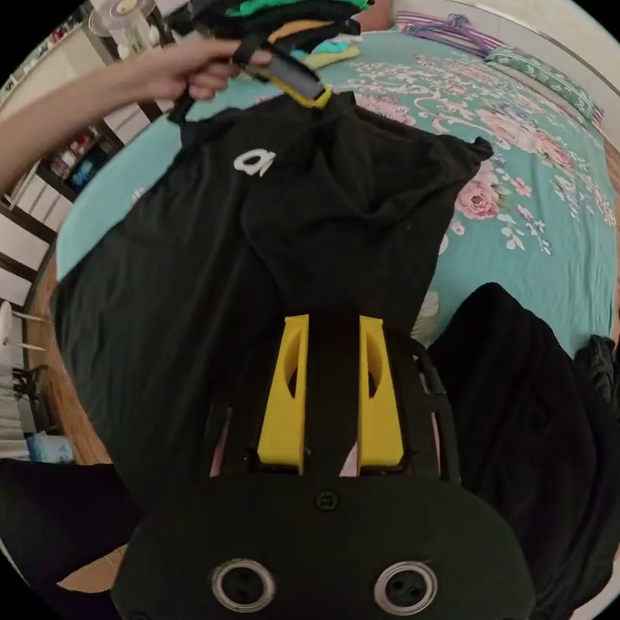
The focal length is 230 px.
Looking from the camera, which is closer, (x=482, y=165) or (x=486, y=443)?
(x=486, y=443)

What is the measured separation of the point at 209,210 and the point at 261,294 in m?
0.158

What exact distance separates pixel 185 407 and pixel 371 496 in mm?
219

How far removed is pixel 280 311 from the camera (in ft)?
0.721

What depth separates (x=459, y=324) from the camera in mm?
172

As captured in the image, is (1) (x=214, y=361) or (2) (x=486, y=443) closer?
(2) (x=486, y=443)

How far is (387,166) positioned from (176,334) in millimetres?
327

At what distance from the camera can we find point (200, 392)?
20.3 centimetres

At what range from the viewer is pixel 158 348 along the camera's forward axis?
0.737 feet

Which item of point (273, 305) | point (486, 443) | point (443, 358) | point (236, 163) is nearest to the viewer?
point (486, 443)

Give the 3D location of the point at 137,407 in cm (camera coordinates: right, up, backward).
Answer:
(-20.3, -10.9, -20.5)

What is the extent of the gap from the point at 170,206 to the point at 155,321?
0.197 metres

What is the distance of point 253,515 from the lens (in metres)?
0.038

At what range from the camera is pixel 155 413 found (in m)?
0.200

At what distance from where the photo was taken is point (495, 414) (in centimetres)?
12.3

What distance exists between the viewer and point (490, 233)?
220 mm

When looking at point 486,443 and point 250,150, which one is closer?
point 486,443

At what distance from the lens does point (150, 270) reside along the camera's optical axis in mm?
265

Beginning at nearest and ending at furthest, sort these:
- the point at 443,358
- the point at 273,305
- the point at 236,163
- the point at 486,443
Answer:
1. the point at 486,443
2. the point at 443,358
3. the point at 273,305
4. the point at 236,163

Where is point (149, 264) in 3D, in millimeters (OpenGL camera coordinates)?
(-225, 65, -270)

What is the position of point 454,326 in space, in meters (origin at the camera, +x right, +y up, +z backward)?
(0.128, -0.014, -0.175)

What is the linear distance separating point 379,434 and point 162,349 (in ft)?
0.815

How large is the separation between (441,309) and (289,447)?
0.669 ft
